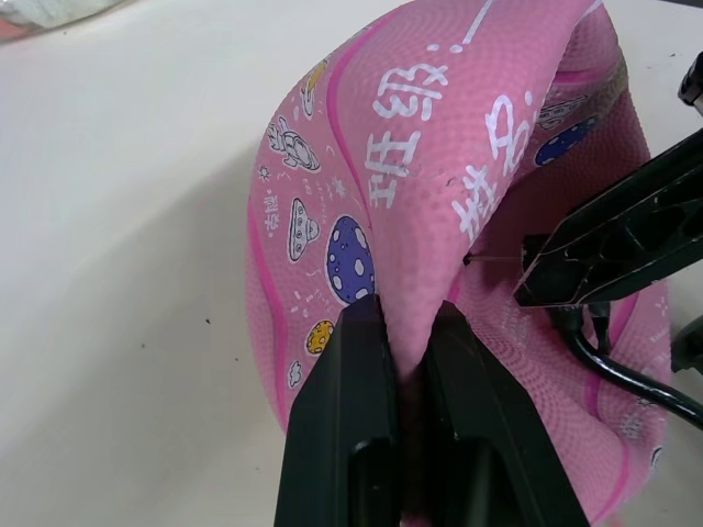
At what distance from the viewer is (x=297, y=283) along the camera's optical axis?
0.446 feet

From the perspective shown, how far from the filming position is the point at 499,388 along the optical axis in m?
0.064

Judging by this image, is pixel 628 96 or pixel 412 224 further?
pixel 628 96

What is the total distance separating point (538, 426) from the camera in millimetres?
62

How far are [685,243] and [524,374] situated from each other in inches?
2.01

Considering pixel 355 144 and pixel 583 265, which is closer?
pixel 355 144

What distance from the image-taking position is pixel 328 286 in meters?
0.124

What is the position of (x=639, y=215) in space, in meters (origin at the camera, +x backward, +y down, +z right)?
(-0.108, -0.011, 0.072)

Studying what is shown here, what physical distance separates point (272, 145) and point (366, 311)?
0.274ft

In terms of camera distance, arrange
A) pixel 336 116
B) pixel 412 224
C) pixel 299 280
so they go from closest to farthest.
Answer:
1. pixel 412 224
2. pixel 336 116
3. pixel 299 280

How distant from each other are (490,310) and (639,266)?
0.058 m

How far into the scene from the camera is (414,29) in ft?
0.279

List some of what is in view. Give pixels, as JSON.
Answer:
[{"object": "needle", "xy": [494, 258]}]

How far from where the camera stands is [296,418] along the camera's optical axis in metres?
0.063

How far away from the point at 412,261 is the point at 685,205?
0.263 feet

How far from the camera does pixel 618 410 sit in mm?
142

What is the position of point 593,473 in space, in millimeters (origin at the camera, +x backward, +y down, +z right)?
(-111, 55, 63)

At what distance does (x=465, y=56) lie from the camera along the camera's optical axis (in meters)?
0.076
